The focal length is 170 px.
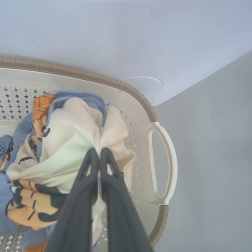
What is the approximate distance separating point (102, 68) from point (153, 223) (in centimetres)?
21.0

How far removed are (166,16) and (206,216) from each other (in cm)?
45.5

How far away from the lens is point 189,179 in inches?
17.74

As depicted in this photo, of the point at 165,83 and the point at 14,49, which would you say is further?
the point at 165,83

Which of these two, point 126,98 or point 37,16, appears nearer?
point 37,16

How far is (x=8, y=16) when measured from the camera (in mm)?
131

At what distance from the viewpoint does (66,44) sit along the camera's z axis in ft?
0.58

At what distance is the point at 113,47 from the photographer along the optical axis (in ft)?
0.64

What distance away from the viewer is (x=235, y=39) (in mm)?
223

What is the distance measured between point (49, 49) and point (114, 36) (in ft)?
0.24

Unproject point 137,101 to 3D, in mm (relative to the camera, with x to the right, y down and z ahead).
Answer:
(17, -35, 252)

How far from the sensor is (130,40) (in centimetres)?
19.1

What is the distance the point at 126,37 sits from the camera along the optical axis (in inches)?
7.27

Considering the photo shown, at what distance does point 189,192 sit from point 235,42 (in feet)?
1.11

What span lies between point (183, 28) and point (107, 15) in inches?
3.35

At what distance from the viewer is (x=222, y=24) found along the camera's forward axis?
19.2cm

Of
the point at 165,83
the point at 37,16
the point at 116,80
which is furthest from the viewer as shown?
the point at 165,83

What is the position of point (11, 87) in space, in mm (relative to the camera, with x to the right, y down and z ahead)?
(-148, -50, 206)

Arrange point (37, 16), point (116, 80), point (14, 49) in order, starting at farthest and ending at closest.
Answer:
1. point (116, 80)
2. point (14, 49)
3. point (37, 16)

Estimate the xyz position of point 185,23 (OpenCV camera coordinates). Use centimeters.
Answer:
(6.0, -10.5, 18.1)

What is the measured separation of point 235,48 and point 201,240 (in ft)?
1.34

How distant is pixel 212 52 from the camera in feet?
0.80

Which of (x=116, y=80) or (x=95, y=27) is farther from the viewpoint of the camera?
(x=116, y=80)
